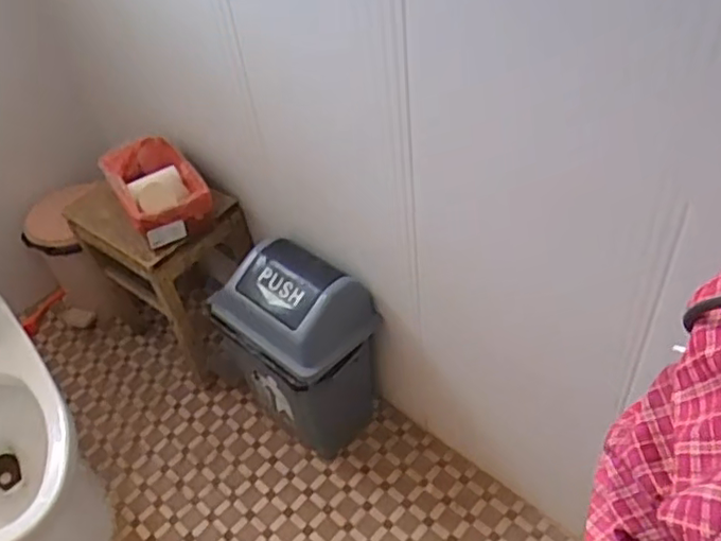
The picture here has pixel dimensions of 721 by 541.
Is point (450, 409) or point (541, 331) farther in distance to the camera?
point (450, 409)

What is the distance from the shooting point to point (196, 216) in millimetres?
1486

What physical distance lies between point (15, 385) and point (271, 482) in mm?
606

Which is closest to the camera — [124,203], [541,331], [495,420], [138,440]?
[541,331]

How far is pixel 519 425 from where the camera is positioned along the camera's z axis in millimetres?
1251

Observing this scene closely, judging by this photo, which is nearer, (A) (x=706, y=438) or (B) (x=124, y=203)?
(A) (x=706, y=438)

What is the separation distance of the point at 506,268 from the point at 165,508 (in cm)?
100.9

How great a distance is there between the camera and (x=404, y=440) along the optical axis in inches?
62.03

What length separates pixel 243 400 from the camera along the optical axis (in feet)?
5.637

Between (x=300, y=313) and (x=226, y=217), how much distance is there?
0.408m

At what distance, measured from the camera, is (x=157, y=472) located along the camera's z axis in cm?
159.1

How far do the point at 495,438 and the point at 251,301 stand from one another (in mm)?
580

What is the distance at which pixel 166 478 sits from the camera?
5.169ft

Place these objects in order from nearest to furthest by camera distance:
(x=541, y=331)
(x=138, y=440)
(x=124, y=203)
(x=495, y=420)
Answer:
(x=541, y=331), (x=495, y=420), (x=124, y=203), (x=138, y=440)

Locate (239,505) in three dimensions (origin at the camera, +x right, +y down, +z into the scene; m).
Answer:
(-0.282, 0.545, 1.502)

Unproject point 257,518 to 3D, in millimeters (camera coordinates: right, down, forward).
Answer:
(-236, 564, 1474)

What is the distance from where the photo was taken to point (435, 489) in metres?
1.477

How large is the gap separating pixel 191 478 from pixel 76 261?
0.708m

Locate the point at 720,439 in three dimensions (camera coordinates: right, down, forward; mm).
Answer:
(145, 68, 261)

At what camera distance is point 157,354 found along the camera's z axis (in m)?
1.888

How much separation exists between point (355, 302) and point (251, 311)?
216 mm

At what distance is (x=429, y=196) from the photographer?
107.0 centimetres

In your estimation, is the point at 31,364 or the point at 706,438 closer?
the point at 706,438
